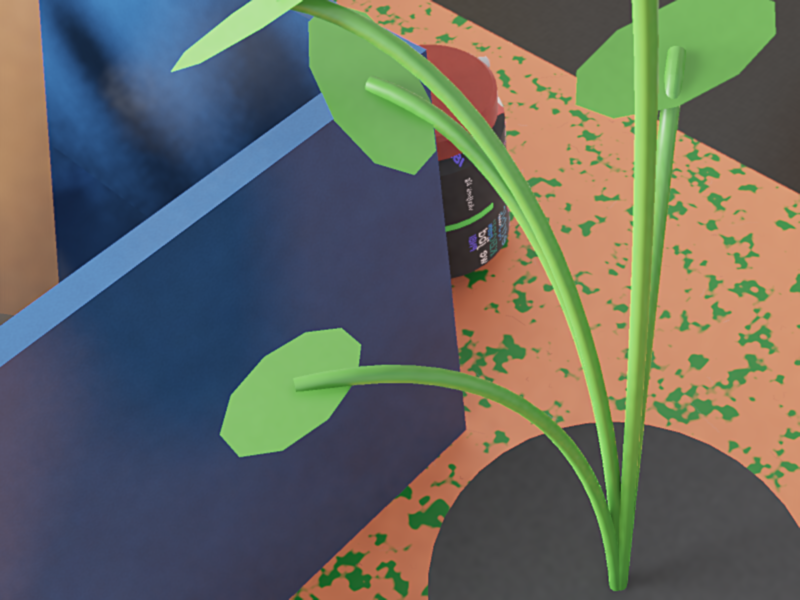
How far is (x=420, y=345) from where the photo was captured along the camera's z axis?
46.5 centimetres

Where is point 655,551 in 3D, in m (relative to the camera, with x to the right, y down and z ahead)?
(0.082, 0.080, 0.371)

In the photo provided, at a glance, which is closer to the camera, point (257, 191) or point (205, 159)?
point (257, 191)

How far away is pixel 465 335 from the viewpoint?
22.59 inches

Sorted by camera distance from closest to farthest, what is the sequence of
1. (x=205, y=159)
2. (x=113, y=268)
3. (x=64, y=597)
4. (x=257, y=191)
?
(x=113, y=268), (x=257, y=191), (x=64, y=597), (x=205, y=159)

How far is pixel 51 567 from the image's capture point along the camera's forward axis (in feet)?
1.190

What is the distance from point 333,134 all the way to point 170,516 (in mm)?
143

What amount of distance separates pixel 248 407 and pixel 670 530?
18.4 centimetres

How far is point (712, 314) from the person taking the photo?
0.567 m

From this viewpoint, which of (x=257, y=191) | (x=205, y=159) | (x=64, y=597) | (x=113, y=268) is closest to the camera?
(x=113, y=268)

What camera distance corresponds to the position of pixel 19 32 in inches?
15.07

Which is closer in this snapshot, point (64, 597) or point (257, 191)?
point (257, 191)

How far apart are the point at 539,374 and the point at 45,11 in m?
0.296

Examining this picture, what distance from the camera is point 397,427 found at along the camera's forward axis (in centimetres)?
48.7

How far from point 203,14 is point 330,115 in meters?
0.114

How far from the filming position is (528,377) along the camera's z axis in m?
0.554

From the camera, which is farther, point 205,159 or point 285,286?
point 205,159

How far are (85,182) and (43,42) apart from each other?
0.101 meters

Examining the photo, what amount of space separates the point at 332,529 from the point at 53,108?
1.003 ft

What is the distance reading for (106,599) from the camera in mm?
394

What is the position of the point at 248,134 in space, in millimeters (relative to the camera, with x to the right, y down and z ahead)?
(-63, -68, 480)

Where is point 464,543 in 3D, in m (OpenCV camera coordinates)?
(0.021, 0.080, 0.379)

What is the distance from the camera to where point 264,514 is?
0.442m
